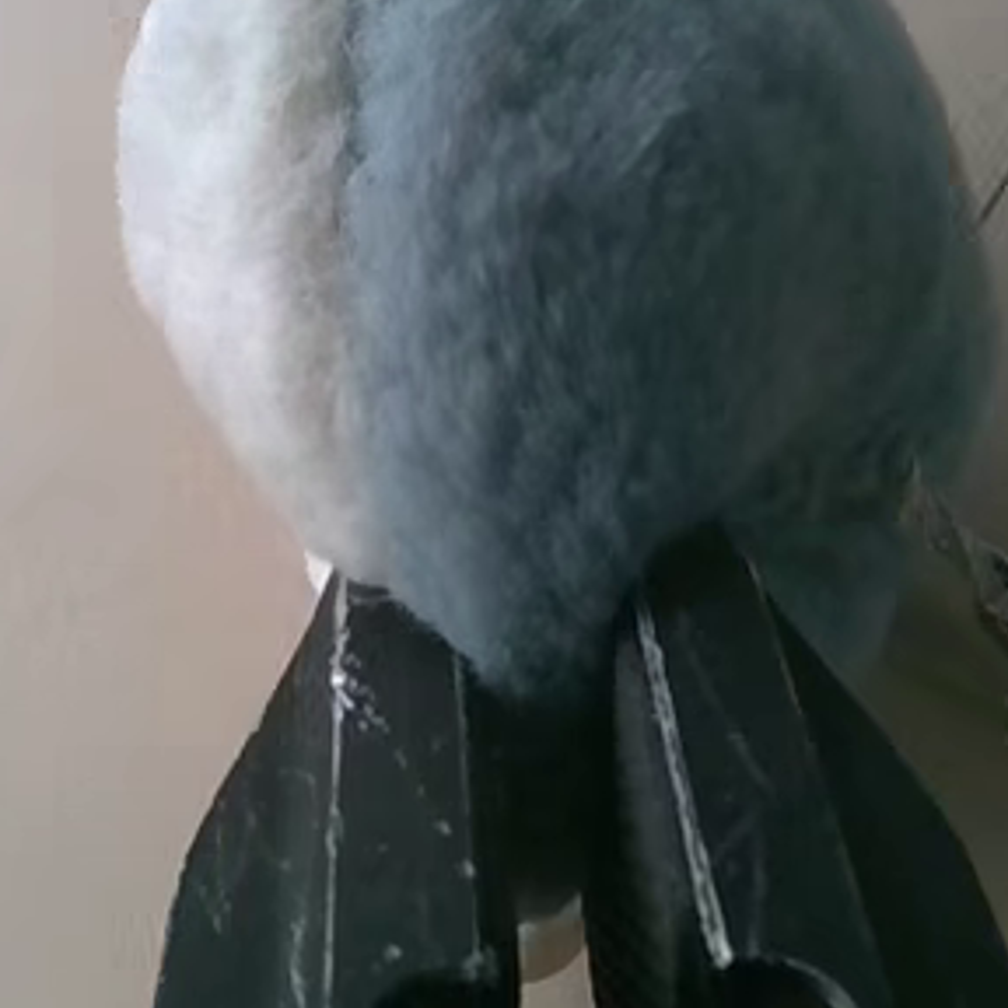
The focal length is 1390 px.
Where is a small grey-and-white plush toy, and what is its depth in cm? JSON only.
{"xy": [554, 246], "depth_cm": 6.8}
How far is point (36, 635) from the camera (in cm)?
13.6
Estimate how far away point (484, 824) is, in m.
0.062
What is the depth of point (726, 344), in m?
0.072
